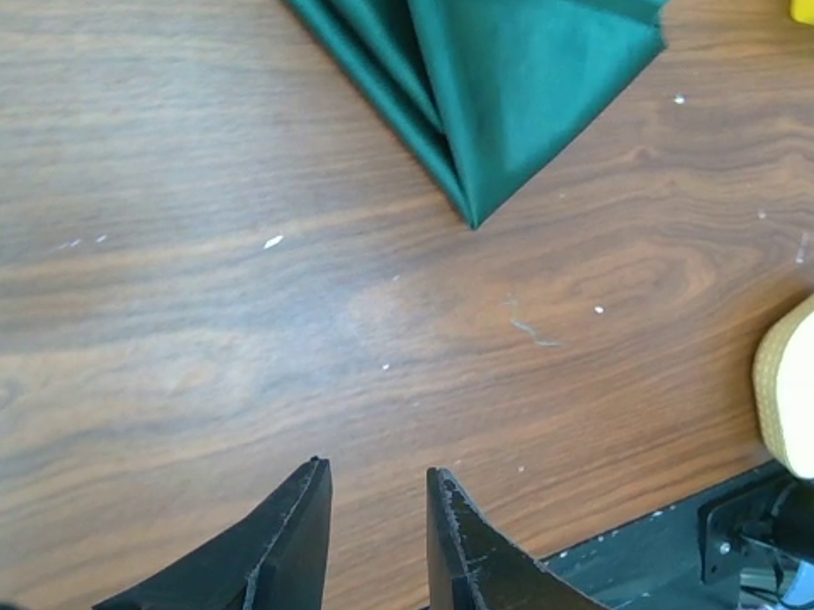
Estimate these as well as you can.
From the jaws, how far left or right is the green cloth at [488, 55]? Use a full sentence.
Laterally, the green cloth lies away from the gripper tips by 4.8 cm to the right.
Along the approach direction, how far must the gripper still advance to reach the green cloth? Use a full sentence.
Looking down the gripper's axis, the fingertips are behind the green cloth by 25.8 cm.
